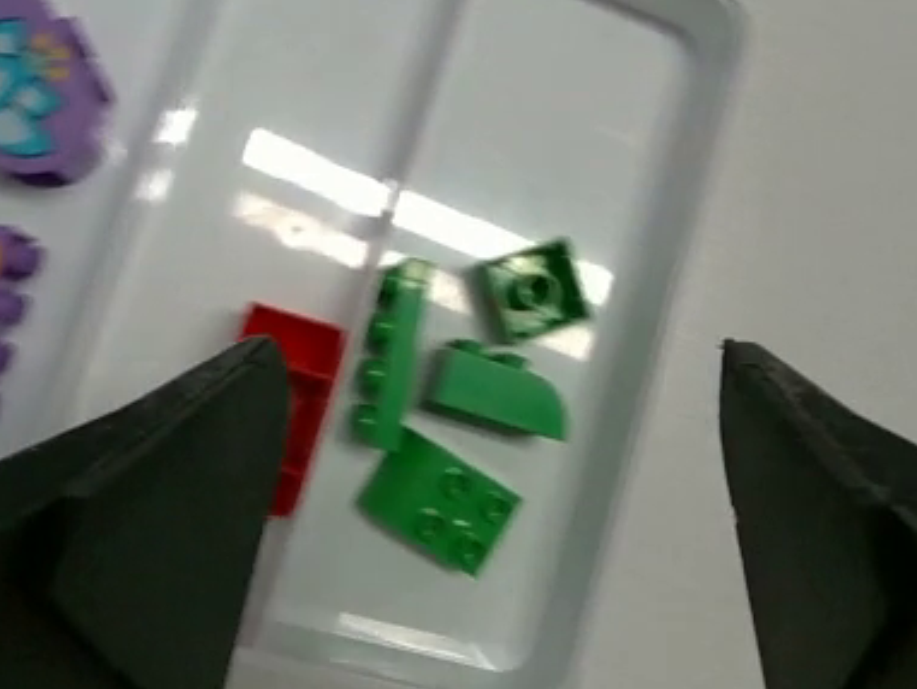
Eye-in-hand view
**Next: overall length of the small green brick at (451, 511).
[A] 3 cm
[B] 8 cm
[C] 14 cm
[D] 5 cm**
D

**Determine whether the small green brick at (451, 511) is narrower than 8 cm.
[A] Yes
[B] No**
A

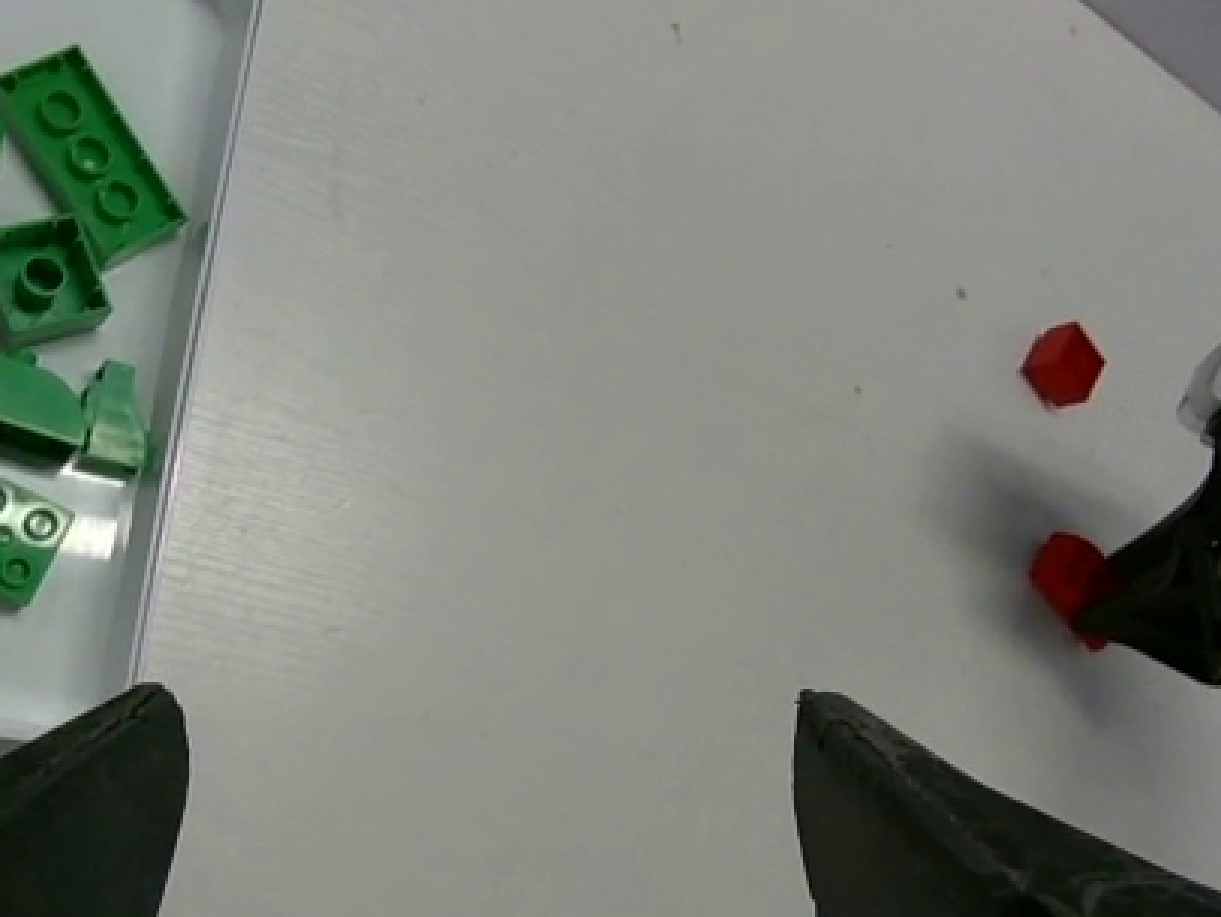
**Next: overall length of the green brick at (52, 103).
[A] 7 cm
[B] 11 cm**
A

